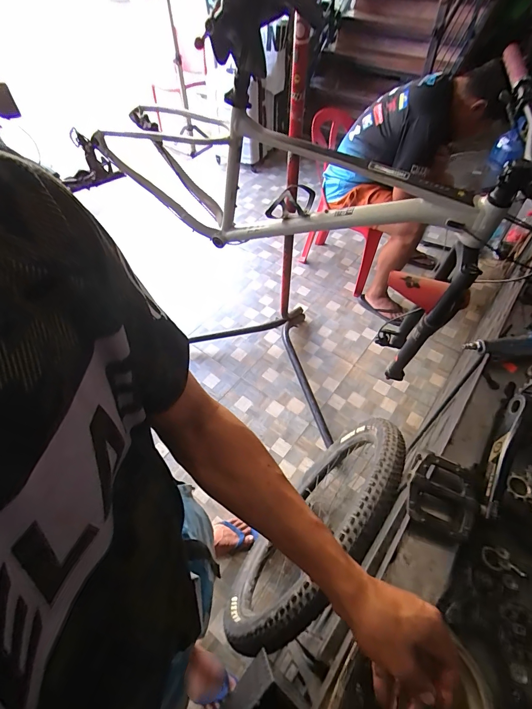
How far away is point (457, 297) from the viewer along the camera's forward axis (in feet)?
2.60

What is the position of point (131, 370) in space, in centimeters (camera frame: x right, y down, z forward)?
(-9.9, 1.2, 25.6)

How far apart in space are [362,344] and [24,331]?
1.70m

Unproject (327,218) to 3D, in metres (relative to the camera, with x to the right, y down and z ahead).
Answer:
(0.156, -0.344, 0.876)

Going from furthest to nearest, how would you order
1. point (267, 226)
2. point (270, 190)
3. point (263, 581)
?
1. point (270, 190)
2. point (263, 581)
3. point (267, 226)

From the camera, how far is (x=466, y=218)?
70.8cm

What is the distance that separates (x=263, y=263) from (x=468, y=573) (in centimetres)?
192.3

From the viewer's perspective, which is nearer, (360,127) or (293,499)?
(293,499)

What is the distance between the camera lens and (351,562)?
0.35 metres

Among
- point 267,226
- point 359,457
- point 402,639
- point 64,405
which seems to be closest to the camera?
point 64,405

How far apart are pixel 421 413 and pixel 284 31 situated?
7.786ft

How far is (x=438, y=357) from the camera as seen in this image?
1697 mm

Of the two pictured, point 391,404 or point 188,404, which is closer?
point 188,404

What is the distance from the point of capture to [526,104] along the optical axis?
2.299 feet

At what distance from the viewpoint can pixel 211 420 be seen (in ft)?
1.24

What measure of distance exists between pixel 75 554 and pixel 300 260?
2.09 m

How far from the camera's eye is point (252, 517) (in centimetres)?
37.6

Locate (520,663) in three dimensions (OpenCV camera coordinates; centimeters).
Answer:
(29.7, 36.0, 40.5)

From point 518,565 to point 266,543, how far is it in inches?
33.75

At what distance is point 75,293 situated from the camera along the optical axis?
20.9 centimetres

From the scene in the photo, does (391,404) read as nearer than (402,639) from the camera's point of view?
No

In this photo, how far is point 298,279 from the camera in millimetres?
2092

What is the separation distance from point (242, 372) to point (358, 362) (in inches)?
22.87
